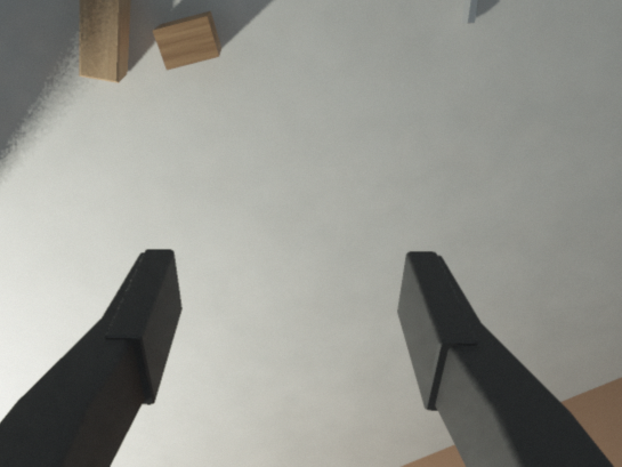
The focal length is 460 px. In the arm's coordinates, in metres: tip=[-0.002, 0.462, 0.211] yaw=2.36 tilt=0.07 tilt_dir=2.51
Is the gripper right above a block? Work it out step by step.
Block: at (187, 40)
Spot straight below the gripper: (270, 88)
Offset right in the picture ≈ -0.050 m
Offset up in the picture ≈ 0.038 m
Picture right, in the arm's axes = (cos(yaw), sin(yaw)) = (cos(2.36), sin(2.36)) = (-0.710, 0.704)
Picture up, in the arm's axes = (-sin(yaw), cos(yaw)) = (-0.704, -0.710)
Move = offset right · picture right + offset up · picture up = -0.050 · (-0.710, 0.704) + 0.038 · (-0.704, -0.710) = (0.009, -0.062) m
Target = tip + move = (-0.002, 0.462) + (0.009, -0.062) = (0.007, 0.400) m
Length of the move = √(0.009² + (-0.062)²) = 0.063 m
Lined up (within 0.02 m)? 0.063 ≥ 0.02, so no
